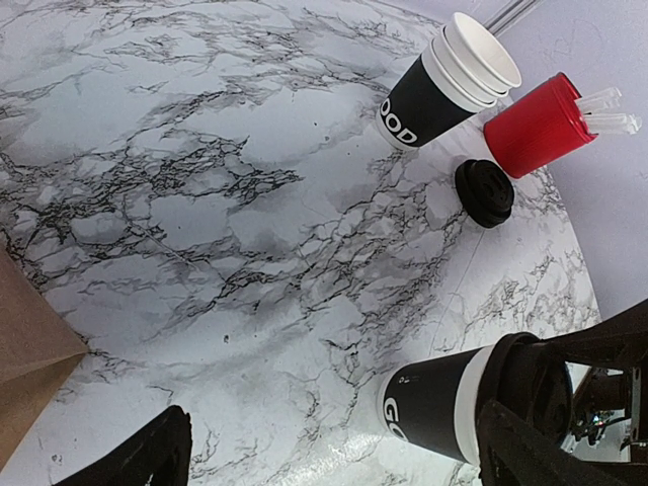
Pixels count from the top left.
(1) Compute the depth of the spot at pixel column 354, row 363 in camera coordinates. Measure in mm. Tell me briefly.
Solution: Somewhere near 254 millimeters.
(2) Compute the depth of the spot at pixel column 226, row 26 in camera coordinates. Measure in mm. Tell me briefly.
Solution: Somewhere near 296 millimeters.
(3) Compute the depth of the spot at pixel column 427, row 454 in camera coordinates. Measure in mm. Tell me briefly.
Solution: Somewhere near 258 millimeters.
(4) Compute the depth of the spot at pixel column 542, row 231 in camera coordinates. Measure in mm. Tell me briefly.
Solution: Somewhere near 474 millimeters.
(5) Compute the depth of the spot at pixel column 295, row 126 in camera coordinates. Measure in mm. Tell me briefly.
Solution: Somewhere near 297 millimeters.
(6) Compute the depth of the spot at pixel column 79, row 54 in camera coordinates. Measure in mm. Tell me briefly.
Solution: Somewhere near 212 millimeters.
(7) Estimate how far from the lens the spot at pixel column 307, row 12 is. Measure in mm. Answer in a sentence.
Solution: It's 366 millimeters away.
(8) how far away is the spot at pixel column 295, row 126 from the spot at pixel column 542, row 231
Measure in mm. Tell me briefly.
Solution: Around 419 millimeters, point to point.
